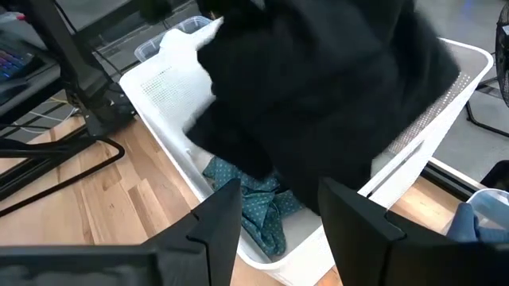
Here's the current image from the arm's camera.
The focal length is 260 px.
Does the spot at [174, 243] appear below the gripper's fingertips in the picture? yes
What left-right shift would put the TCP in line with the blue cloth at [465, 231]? right 21.4 cm
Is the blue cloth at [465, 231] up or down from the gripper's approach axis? down
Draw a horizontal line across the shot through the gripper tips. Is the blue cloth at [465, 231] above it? no
